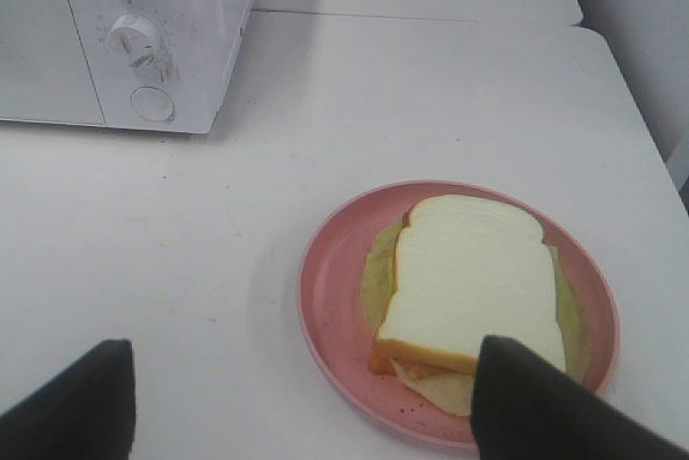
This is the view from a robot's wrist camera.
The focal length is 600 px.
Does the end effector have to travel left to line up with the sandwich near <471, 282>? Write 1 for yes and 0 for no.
0

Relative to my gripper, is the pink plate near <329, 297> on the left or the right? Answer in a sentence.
Horizontally, the pink plate near <329, 297> is offset from the gripper to the right.

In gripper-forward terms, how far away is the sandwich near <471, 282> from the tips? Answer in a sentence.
Looking down the gripper's axis, the fingertips are behind the sandwich near <471, 282> by 23.9 centimeters.

